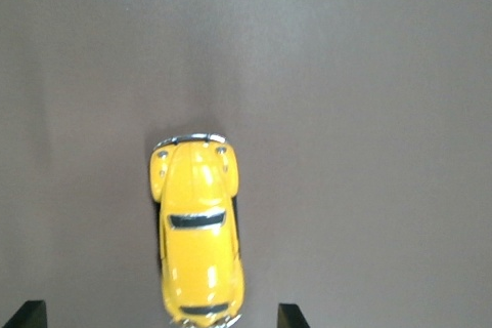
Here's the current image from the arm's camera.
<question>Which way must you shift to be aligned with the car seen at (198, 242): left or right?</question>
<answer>Right</answer>
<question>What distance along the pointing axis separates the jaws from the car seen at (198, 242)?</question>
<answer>0.037 metres</answer>
